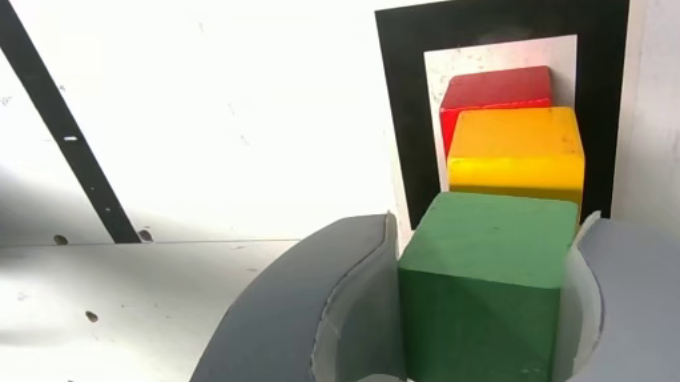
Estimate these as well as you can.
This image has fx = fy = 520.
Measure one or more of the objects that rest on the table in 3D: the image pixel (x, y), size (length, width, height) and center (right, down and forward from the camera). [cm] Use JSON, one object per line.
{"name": "yellow cube", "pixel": [530, 152], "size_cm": [3.9, 1.3, 8.4], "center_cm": [6.2, -2.4, 18.4]}

